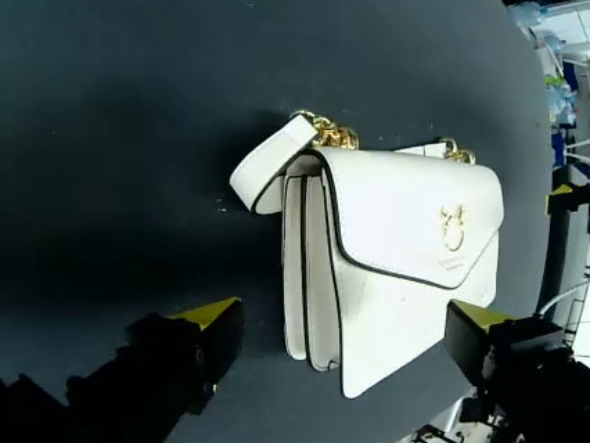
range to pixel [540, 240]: 45.6 centimeters
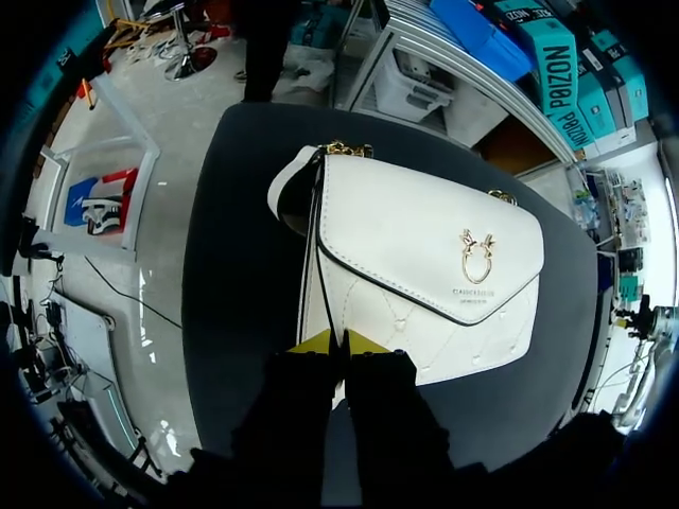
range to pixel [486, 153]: 111.7 centimeters
